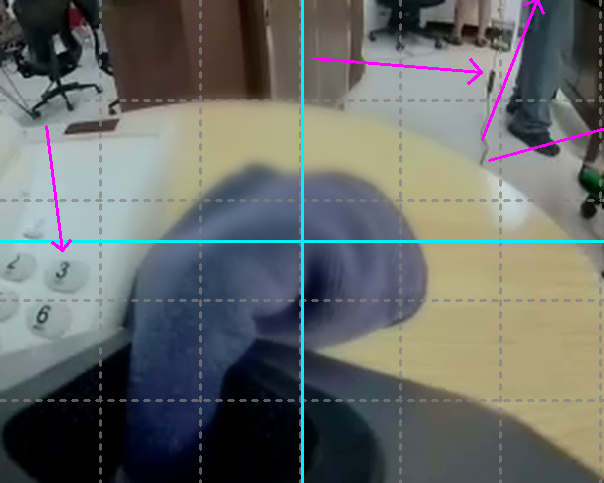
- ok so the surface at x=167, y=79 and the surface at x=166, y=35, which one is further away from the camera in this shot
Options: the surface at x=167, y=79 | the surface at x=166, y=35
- the surface at x=167, y=79
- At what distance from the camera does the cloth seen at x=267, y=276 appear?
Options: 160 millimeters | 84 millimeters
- 84 millimeters
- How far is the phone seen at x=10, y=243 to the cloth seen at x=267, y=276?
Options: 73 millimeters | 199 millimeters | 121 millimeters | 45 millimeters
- 121 millimeters
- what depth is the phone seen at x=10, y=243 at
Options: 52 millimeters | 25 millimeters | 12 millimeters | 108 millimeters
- 108 millimeters
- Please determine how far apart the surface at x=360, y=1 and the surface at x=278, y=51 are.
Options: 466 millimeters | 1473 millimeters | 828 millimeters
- 828 millimeters
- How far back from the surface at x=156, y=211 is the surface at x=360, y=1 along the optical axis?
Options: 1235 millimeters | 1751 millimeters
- 1235 millimeters
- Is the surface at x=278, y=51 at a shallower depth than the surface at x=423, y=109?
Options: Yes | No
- Yes
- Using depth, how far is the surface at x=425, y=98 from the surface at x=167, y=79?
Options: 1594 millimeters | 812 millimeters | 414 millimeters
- 1594 millimeters
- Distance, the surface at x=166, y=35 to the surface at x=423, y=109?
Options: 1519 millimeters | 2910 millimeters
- 1519 millimeters
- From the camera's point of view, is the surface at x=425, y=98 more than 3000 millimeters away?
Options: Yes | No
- No
